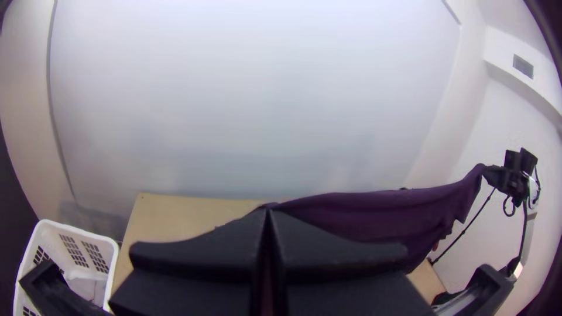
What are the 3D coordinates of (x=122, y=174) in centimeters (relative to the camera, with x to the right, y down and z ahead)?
(-54.3, 4.6, 62.0)

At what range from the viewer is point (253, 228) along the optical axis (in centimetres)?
6.9

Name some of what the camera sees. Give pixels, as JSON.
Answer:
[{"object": "t-shirt", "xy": [374, 216]}]

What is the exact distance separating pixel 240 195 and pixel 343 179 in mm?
463

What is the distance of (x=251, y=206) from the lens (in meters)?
0.770

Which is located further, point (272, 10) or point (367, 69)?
point (367, 69)

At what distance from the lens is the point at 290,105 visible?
2.080 ft

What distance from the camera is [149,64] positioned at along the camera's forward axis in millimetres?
464

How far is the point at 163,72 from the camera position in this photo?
0.489 m

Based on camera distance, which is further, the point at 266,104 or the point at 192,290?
the point at 266,104

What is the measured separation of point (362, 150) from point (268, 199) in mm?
455

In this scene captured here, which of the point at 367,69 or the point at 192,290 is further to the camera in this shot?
the point at 367,69

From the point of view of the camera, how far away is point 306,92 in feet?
2.036

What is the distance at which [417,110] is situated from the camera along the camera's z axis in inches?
29.26

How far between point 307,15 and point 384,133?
22.88 inches

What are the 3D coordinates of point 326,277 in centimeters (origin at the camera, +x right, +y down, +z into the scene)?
(1.3, 2.6, 3.9)

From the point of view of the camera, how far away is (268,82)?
1.900 feet

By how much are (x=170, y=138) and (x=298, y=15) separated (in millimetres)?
558
